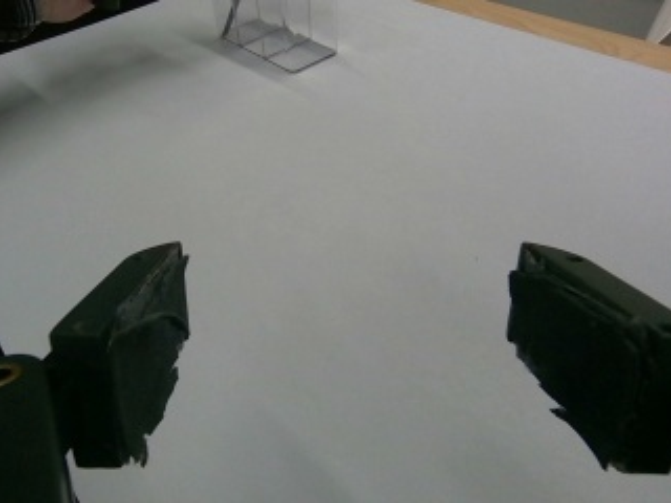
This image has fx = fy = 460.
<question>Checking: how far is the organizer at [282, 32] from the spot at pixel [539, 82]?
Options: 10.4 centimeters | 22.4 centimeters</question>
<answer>22.4 centimeters</answer>
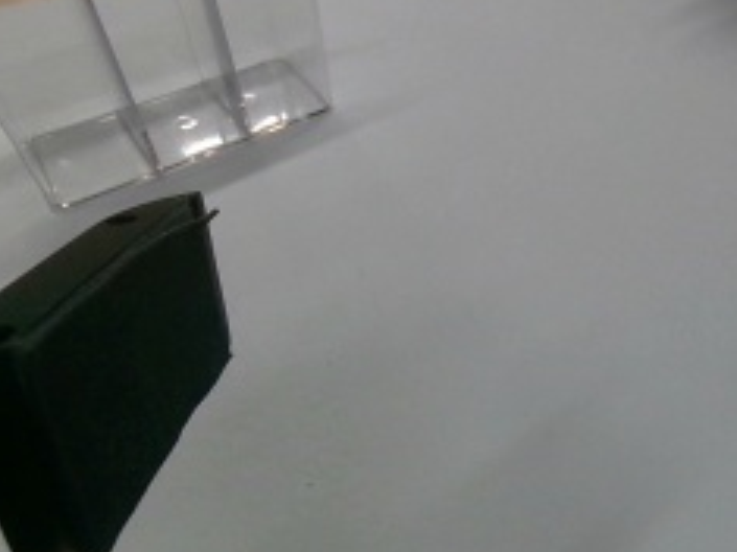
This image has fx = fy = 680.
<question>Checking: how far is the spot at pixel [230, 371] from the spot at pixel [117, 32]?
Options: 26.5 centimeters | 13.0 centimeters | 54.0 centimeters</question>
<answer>13.0 centimeters</answer>
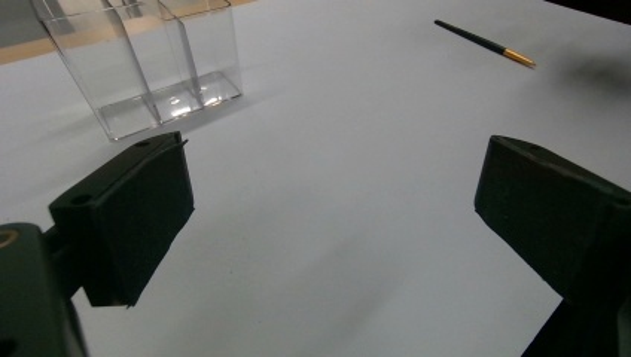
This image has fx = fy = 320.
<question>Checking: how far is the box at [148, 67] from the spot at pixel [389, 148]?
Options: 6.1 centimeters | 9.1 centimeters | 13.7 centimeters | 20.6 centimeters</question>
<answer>20.6 centimeters</answer>
